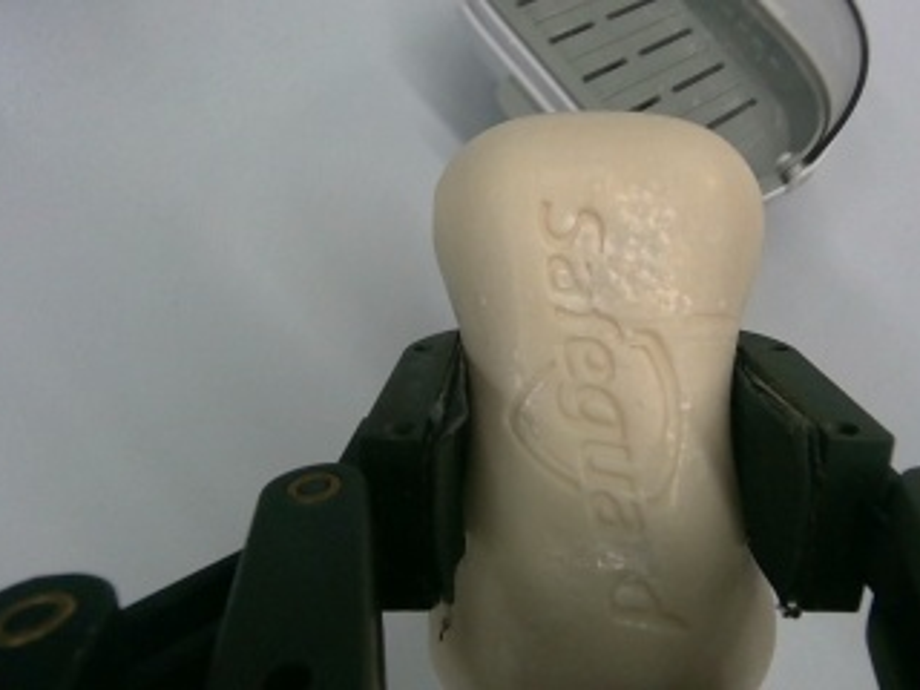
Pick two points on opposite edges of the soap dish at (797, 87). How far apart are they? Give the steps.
Physical size ≈ 12.3 cm
Opposite edges: (501, 99), (858, 99)
Size in pixels = 858 - 501 = 357 px
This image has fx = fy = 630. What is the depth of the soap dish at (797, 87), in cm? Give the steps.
Distance = focal length · physical size / size in pixels = 630 · 12.3 / 357 = 21.7 cm
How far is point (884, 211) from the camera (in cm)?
22.6
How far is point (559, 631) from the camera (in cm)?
7.5
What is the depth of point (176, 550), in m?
0.193
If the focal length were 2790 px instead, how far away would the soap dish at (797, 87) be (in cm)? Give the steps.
Distance = focal length · physical size / size in pixels = 2790 · 12.3 / 357 = 96.1 cm
